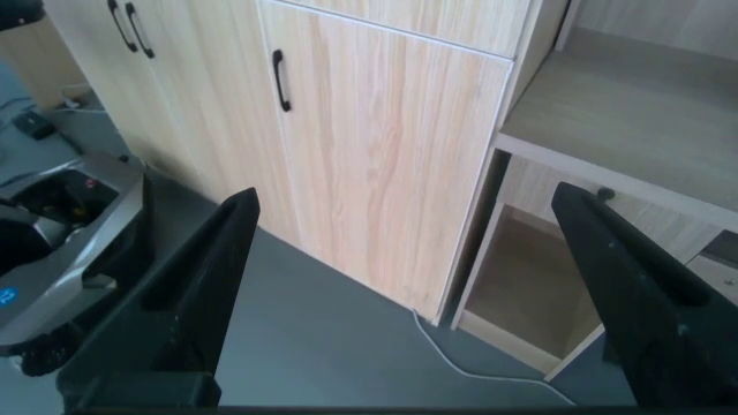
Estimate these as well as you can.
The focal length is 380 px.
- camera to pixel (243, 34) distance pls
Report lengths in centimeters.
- 69.5 cm
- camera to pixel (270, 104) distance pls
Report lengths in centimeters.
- 78.3 cm
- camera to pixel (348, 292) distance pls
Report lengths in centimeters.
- 113.7 cm
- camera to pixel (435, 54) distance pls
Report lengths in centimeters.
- 53.9 cm
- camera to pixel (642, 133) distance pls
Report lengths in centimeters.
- 57.4 cm
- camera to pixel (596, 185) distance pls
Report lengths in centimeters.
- 54.5 cm
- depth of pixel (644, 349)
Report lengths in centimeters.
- 8.6 cm
